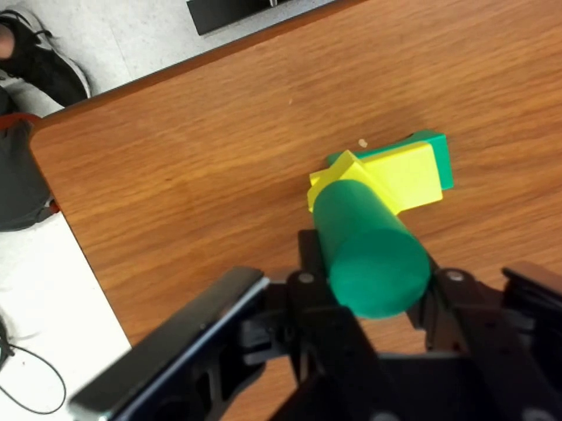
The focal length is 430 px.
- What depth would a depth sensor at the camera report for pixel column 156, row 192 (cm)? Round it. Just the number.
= 25
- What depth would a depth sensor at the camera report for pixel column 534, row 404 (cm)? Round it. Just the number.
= 7
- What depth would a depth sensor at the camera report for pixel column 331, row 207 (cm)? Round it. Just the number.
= 16
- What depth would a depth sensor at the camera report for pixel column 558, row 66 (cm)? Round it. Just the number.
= 22
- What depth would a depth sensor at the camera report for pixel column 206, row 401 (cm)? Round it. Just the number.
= 10
